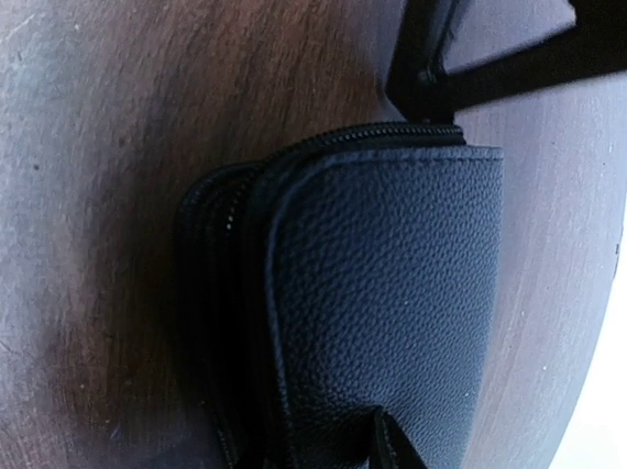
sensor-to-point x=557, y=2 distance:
19.9 cm
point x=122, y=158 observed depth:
7.5 cm
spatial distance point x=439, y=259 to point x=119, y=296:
8.3 cm
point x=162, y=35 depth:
7.4 cm
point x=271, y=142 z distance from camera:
9.5 cm
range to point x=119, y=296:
7.9 cm
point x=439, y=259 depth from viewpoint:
9.9 cm
